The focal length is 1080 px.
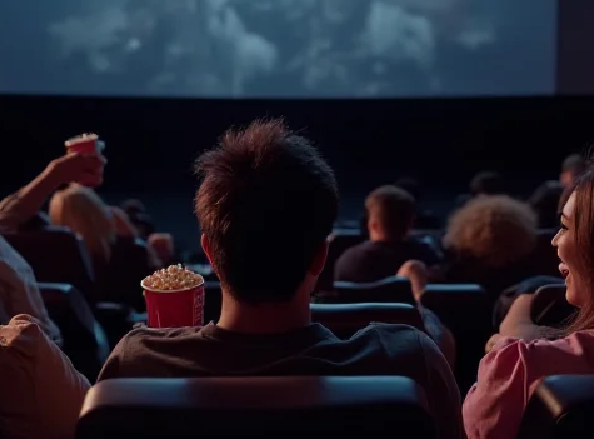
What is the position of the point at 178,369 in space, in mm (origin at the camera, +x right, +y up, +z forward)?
(-159, -200, 1451)

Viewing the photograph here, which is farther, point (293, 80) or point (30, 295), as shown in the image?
point (293, 80)

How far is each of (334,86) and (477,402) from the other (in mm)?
8485

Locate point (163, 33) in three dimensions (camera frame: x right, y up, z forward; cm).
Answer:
(-122, 170, 979)

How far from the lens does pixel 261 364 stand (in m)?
1.45

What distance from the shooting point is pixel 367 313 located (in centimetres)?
200

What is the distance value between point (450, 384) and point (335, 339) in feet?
0.57

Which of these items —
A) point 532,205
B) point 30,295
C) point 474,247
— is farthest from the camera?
point 532,205

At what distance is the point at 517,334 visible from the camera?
86.9 inches

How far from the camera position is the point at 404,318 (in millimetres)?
2028

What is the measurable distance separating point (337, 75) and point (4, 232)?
658 centimetres

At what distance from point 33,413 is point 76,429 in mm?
465

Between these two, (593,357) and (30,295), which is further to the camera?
(30,295)

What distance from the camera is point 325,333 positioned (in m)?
1.51

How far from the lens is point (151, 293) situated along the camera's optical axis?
1.92m

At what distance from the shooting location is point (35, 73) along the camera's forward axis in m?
9.89

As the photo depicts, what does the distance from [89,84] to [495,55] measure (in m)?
3.75

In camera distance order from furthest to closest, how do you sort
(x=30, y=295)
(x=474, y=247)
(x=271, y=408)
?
(x=474, y=247), (x=30, y=295), (x=271, y=408)

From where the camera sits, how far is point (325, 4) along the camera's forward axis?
977 centimetres

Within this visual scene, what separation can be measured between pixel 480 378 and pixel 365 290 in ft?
4.81

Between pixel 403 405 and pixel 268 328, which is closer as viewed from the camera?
pixel 403 405

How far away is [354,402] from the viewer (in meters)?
1.18

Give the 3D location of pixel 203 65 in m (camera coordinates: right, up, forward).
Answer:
(-0.86, 1.41, 9.85)
